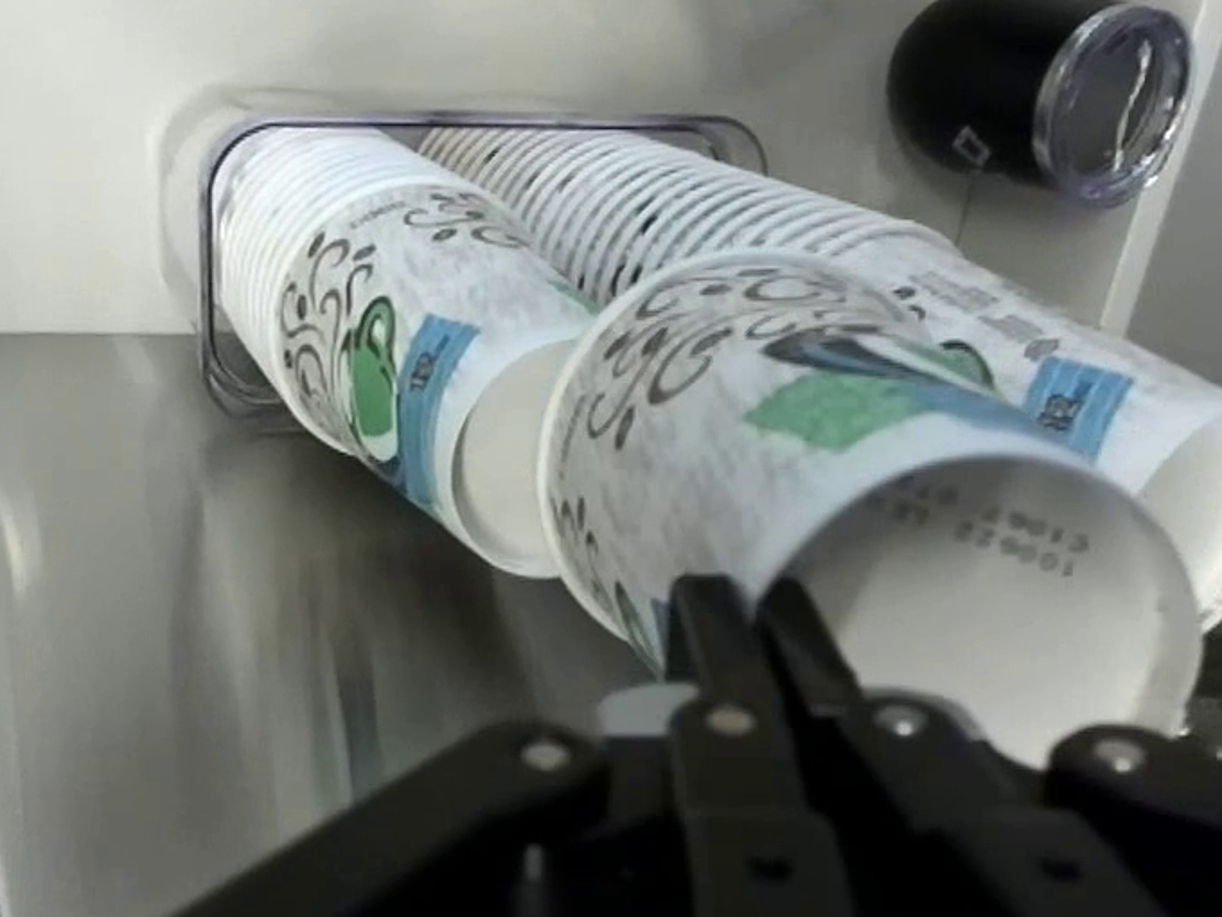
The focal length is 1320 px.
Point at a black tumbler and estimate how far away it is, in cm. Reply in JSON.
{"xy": [989, 81], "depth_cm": 57.0}
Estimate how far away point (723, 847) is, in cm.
9.9
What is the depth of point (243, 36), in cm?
50.0
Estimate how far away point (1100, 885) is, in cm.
9.5
